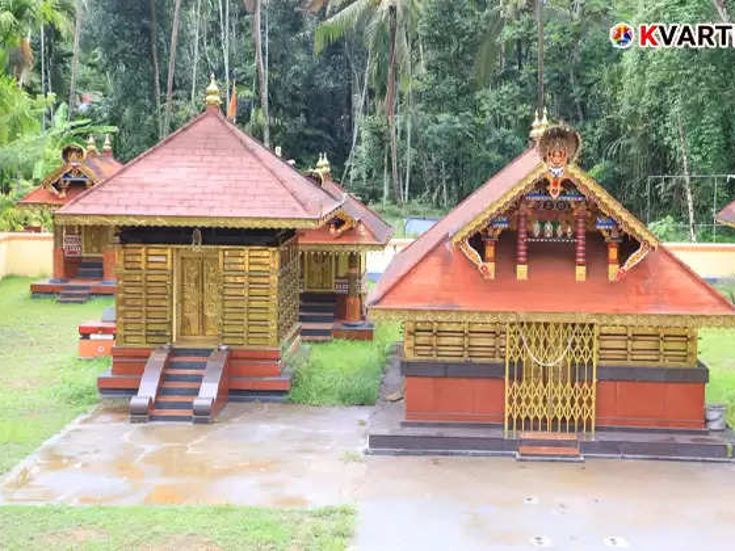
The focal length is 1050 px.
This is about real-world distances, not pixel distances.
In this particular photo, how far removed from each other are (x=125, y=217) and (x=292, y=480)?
5028mm

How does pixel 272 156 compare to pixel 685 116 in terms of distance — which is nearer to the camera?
pixel 272 156

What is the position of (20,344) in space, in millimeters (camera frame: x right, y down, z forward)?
(-6591, 1309, 20172)

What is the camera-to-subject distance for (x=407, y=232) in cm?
3229

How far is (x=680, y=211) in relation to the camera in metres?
35.4

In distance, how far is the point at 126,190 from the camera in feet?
50.6

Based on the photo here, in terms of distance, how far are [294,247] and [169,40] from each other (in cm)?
2749

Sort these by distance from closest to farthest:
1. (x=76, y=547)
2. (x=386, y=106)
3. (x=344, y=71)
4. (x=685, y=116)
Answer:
(x=76, y=547), (x=685, y=116), (x=386, y=106), (x=344, y=71)

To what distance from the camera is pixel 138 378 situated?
1565 centimetres

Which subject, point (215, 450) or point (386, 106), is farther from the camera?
point (386, 106)

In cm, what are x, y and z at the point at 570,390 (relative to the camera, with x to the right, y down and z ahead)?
(254, 144, 1309)

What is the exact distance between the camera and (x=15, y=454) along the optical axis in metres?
12.8

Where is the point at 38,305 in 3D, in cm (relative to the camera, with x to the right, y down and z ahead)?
(-766, 69, 2474)

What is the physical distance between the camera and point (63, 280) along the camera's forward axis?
25.6 meters

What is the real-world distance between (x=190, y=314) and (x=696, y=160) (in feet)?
67.3

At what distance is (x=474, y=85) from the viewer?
40.2m

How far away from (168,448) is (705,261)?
19.9 meters

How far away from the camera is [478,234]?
1327 cm

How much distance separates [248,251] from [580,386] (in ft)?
17.8

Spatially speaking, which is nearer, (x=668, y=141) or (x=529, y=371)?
(x=529, y=371)

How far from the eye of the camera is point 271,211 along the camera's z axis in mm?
15032

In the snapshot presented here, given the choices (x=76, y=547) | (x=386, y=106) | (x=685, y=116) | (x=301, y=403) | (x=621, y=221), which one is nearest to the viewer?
(x=76, y=547)

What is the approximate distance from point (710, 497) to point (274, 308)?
277 inches
